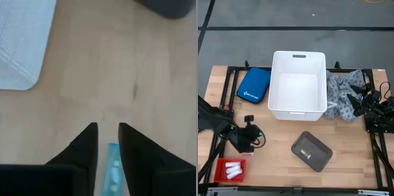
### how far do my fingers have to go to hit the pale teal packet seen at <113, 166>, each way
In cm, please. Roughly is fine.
Right by 2 cm, down by 8 cm, forward by 6 cm.

